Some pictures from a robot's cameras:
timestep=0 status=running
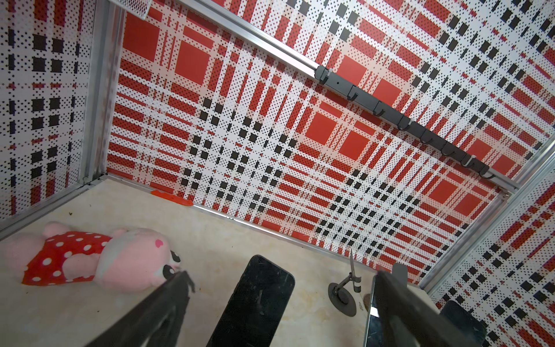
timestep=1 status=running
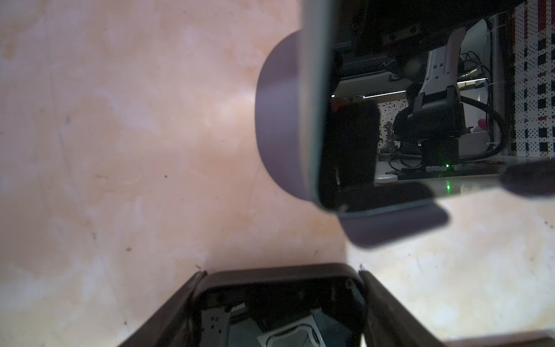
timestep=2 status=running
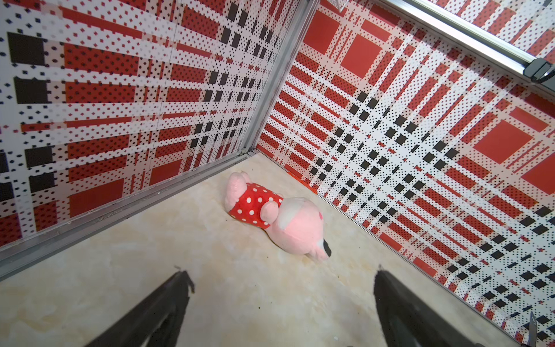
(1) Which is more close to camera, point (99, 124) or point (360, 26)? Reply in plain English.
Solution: For point (99, 124) versus point (360, 26), closer to the camera is point (99, 124).
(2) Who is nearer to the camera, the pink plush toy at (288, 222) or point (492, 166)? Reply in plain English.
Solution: The pink plush toy at (288, 222) and point (492, 166) differ in depth, and the closer of them is the pink plush toy at (288, 222).
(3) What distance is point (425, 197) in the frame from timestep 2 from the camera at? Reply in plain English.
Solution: Seen from the camera, point (425, 197) in the frame from timestep 2 lies at a depth of 53.3 centimetres.
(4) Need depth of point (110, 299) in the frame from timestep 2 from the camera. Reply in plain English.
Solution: Point (110, 299) in the frame from timestep 2 appears at a camera distance of 19.8 centimetres.
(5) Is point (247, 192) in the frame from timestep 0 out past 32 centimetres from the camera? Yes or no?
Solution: Yes
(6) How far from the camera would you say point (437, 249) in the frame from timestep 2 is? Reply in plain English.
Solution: The estimated depth of point (437, 249) in the frame from timestep 2 from the camera is 56.5 centimetres.
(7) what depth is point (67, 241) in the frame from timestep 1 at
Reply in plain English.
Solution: The depth of point (67, 241) in the frame from timestep 1 is 8.7 centimetres.
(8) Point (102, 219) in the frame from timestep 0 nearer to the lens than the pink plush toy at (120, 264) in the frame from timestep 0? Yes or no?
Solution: No
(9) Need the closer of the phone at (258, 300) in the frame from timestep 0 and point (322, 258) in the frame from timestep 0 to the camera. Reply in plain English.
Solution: Looking at the phone at (258, 300) in the frame from timestep 0 and point (322, 258) in the frame from timestep 0, what sits nearer the lens is the phone at (258, 300) in the frame from timestep 0.
